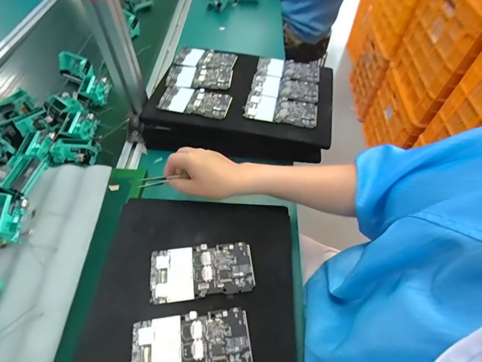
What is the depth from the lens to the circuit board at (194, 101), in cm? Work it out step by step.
Opposite edges: (161, 96), (229, 108)
Real span across the view ≈ 13.2 cm
Span in pixels = √((229 − 161)² + (108 − 96)²) = 69 px
Focal length ≈ 290 px
Depth = focal length × real span / span in pixels = 290 × 13.2 / 69 = 55.5 cm
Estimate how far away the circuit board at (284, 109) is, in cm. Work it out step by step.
Opposite edges: (245, 105), (316, 117)
Real span across the view ≈ 13.7 cm
Span in pixels = √((316 − 245)² + (117 − 105)²) = 72 px
Depth = focal length × real span / span in pixels = 290 × 13.7 / 72 = 55.2 cm
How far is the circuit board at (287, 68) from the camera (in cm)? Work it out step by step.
Opposite edges: (256, 66), (319, 74)
Real span across the view ≈ 13.6 cm
Span in pixels = √((319 − 256)² + (74 − 66)²) = 64 px
Depth = focal length × real span / span in pixels = 290 × 13.6 / 64 = 61.6 cm
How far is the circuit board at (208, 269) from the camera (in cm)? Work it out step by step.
Opposite edges: (149, 279), (252, 265)
Real span across the view ≈ 13.4 cm
Span in pixels = √((252 − 149)² + (279 − 265)²) = 104 px
Depth = focal length × real span / span in pixels = 290 × 13.4 / 104 = 37.4 cm
